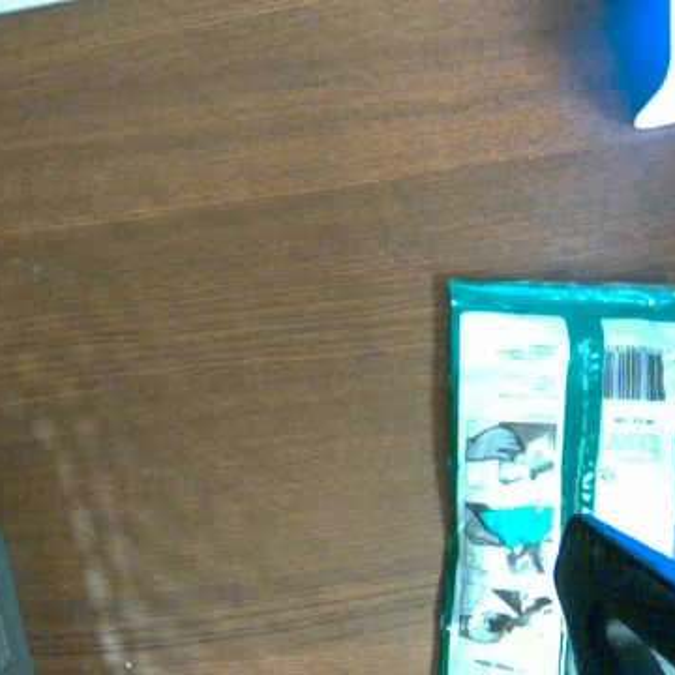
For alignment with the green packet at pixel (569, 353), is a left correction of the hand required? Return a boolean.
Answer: False
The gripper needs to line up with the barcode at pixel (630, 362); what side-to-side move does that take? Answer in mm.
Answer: Roughly 211 millimeters to the right.
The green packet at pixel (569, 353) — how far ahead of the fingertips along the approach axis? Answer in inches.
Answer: About 9.3 inches.
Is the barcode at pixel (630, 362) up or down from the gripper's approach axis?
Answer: In the end effector's frame, pointing straight at the barcode at pixel (630, 362) requires the gripper to move down.
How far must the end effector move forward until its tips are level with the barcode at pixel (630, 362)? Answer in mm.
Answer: It's 233 millimeters.
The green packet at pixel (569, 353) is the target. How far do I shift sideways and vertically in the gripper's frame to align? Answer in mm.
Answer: Shift 176 millimeters to the right and 88 millimeters down.
